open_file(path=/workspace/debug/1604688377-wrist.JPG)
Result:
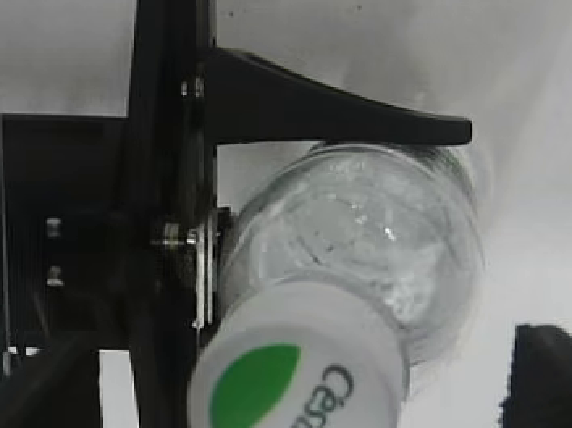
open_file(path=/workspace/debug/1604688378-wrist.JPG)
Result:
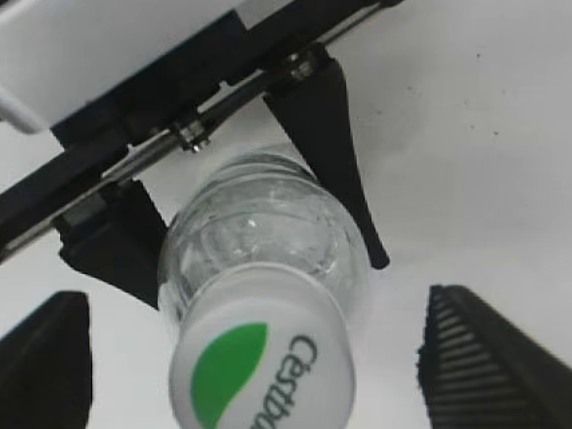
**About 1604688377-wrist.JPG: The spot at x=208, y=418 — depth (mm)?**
114 mm

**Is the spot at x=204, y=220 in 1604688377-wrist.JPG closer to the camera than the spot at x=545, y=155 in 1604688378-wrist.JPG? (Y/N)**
Y

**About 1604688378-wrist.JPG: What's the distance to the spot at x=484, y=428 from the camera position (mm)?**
96 mm

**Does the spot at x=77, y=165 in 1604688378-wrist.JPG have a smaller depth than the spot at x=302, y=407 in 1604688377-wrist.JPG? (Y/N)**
N

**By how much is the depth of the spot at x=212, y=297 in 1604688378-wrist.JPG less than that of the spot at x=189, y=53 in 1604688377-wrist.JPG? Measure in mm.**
102 mm

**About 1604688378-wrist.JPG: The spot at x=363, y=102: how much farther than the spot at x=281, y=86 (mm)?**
83 mm

